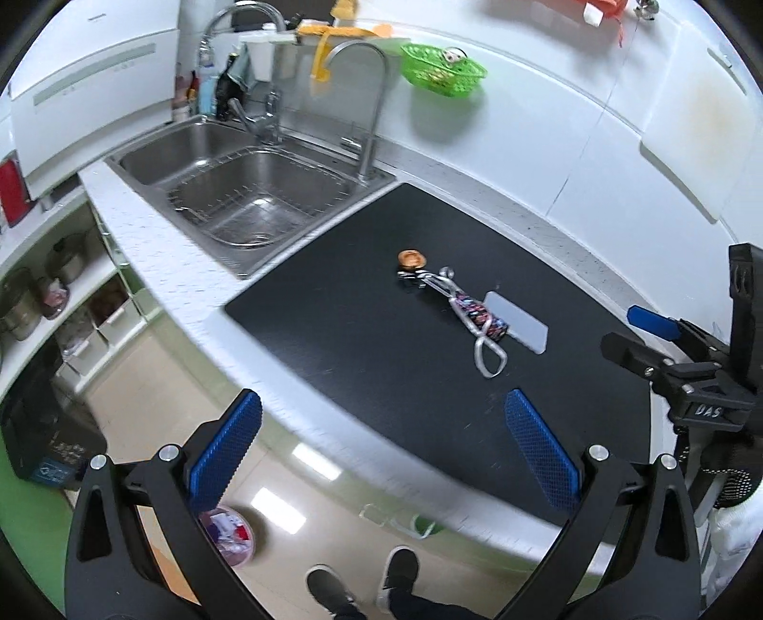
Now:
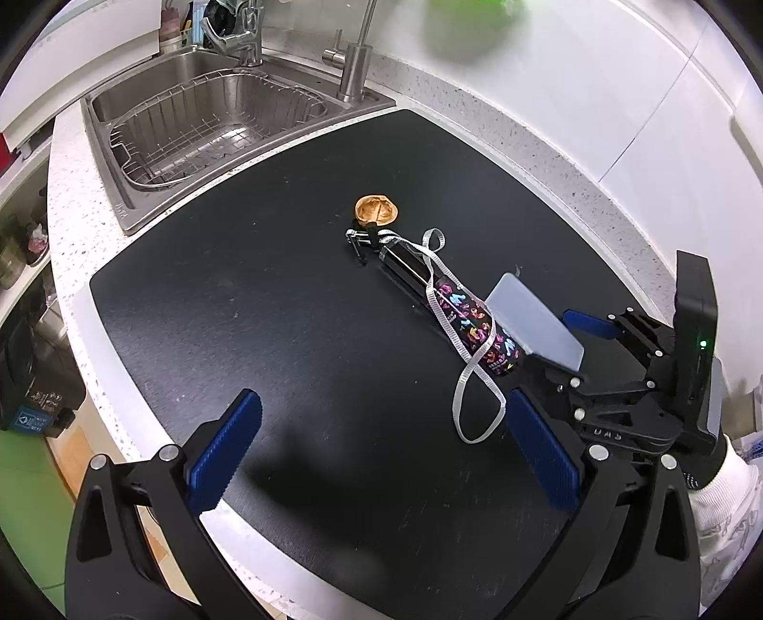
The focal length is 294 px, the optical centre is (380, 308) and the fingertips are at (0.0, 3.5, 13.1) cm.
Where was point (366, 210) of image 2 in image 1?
[405, 259]
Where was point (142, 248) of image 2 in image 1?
[262, 287]
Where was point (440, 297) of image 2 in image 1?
[457, 302]
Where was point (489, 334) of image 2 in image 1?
[487, 317]
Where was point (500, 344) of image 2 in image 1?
[494, 322]
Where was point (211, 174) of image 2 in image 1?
[293, 238]
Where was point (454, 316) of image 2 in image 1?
[466, 312]
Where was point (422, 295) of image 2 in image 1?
[447, 303]
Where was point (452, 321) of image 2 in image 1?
[465, 314]
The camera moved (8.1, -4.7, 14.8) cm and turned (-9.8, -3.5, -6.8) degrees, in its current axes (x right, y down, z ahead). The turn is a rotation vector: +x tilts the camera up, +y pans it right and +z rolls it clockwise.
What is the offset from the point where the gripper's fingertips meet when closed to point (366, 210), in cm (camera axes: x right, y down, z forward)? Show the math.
Match in image 1: (405, 259)
Lens distortion: small
Corrected for the turn = (405, 259) rotated by (9.8, 3.5, 6.8) degrees = (434, 209)
Disparity in x = 434 - 366 = 68 px
Pixels from centre = 434 - 380 = 54 px
Depth = (focal length × move right - pixels from centre × move ahead) / disparity = (294 × 8.1 - 54 × 14.8) / 68 = (2381.4 - 799.2) / 68 = 1582.2 / 68 = 23.3 cm
Right of the camera ≈ -1.2 cm
Down from the camera ≈ -8.1 cm
Offset = (right, down, depth) - fingertips = (-1.2, -8.1, 23.3) - (0.0, 3.5, 13.1) = (-1.2, -11.6, 10.2) cm
Is that point where the fingertips would close? no
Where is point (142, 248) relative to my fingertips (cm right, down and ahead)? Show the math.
Match in image 1: (262, 287)
Lens distortion: too large to triangulate
Depth ≈ 17.7 cm
Right of the camera ≈ -19.5 cm
Down from the camera ≈ -4.9 cm
Offset = (right, down, depth) - fingertips = (-19.5, -4.9, 17.7) - (0.0, 3.5, 13.1) = (-19.5, -8.4, 4.6) cm
Is that point where the fingertips would close? no
